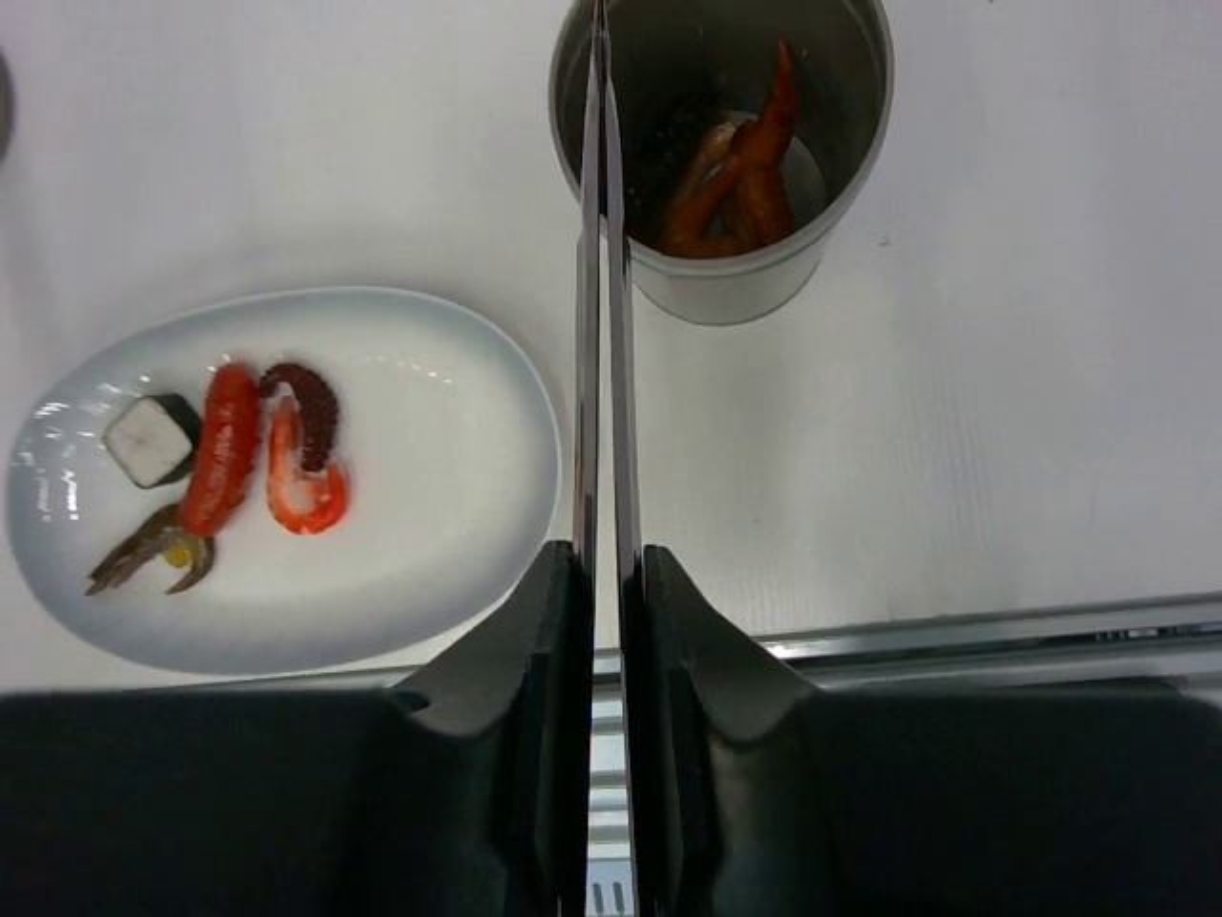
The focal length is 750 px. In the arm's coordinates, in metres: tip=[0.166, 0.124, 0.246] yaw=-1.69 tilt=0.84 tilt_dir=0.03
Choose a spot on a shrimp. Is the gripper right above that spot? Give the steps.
Shrimp: pixel (306, 493)
Where the gripper would land: (697, 483)
Gap right in the picture ≈ -0.207 m
Gap up in the picture ≈ -0.005 m
Picture right, in the arm's axes = (cos(yaw), sin(yaw)) = (cos(-1.69), sin(-1.69)) = (-0.119, -0.993)
Picture up, in the arm's axes = (-sin(yaw), cos(yaw)) = (0.993, -0.119)
Move = gap right · picture right + gap up · picture up = -0.207 · (-0.119, -0.993) + (-0.005) · (0.993, -0.119) = (0.020, 0.206) m
Goal = tip + move = (0.166, 0.124) + (0.020, 0.206) = (0.186, 0.330) m
Distance to move = √(0.020² + 0.206²) = 0.207 m
Lined up (within 0.02 m)? 0.207 ≥ 0.02, so no
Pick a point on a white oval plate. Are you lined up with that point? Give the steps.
White oval plate: pixel (478, 383)
Where the gripper would land: (697, 483)
Gap right in the picture ≈ -0.110 m
Gap up in the picture ≈ 0.052 m
Picture right, in the arm's axes = (cos(yaw), sin(yaw)) = (cos(-1.69), sin(-1.69)) = (-0.119, -0.993)
Picture up, in the arm's axes = (-sin(yaw), cos(yaw)) = (0.993, -0.119)
Move = gap right · picture right + gap up · picture up = -0.110 · (-0.119, -0.993) + 0.052 · (0.993, -0.119) = (0.065, 0.103) m
Goal = tip + move = (0.166, 0.124) + (0.065, 0.103) = (0.231, 0.227) m
Distance to move = √(0.065² + 0.103²) = 0.122 m
Lined up (within 0.02 m)? 0.122 ≥ 0.02, so no
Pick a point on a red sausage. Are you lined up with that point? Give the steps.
Red sausage: pixel (220, 449)
Where the gripper would land: (697, 483)
Gap right in the picture ≈ -0.246 m
Gap up in the picture ≈ 0.020 m
Picture right, in the arm's axes = (cos(yaw), sin(yaw)) = (cos(-1.69), sin(-1.69)) = (-0.119, -0.993)
Picture up, in the arm's axes = (-sin(yaw), cos(yaw)) = (0.993, -0.119)
Move = gap right · picture right + gap up · picture up = -0.246 · (-0.119, -0.993) + 0.020 · (0.993, -0.119) = (0.049, 0.242) m
Goal = tip + move = (0.166, 0.124) + (0.049, 0.242) = (0.215, 0.366) m
Distance to move = √(0.049² + 0.242²) = 0.247 m
Lined up (within 0.02 m)? 0.247 ≥ 0.02, so no
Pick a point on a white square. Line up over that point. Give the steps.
White square: pixel (149, 436)
Where the gripper would land: (697, 483)
Gap right in the picture ≈ -0.286 m
Gap up in the picture ≈ 0.027 m
Picture right, in the arm's axes = (cos(yaw), sin(yaw)) = (cos(-1.69), sin(-1.69)) = (-0.119, -0.993)
Picture up, in the arm's axes = (-sin(yaw), cos(yaw)) = (0.993, -0.119)
Move = gap right · picture right + gap up · picture up = -0.286 · (-0.119, -0.993) + 0.027 · (0.993, -0.119) = (0.061, 0.281) m
Goal = tip + move = (0.166, 0.124) + (0.061, 0.281) = (0.227, 0.405) m
Distance to move = √(0.061² + 0.281²) = 0.288 m
Lined up already (within 0.02 m)? 0.288 ≥ 0.02, so no
